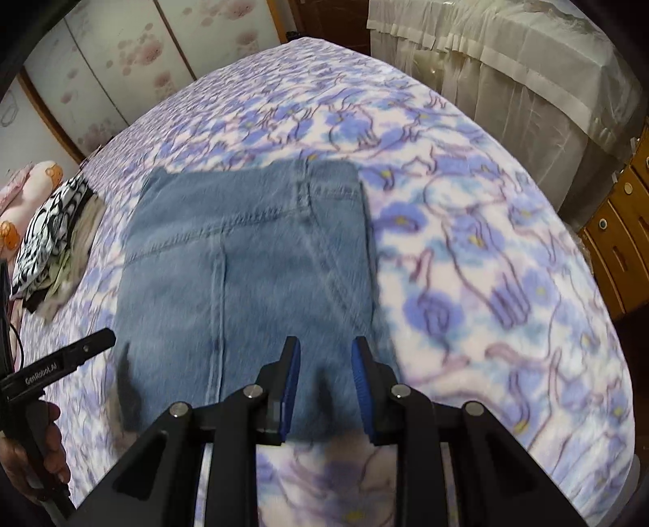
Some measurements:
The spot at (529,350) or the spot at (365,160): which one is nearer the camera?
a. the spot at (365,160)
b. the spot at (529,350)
b. the spot at (529,350)
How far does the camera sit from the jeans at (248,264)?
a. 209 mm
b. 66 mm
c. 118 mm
a. 209 mm
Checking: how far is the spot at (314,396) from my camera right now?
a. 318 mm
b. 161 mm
b. 161 mm
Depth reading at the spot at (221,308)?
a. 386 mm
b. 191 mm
b. 191 mm
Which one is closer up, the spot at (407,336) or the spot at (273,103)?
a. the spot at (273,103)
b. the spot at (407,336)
b. the spot at (407,336)
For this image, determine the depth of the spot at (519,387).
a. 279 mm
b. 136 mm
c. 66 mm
b. 136 mm
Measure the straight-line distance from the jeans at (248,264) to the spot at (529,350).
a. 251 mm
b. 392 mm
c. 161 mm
a. 251 mm
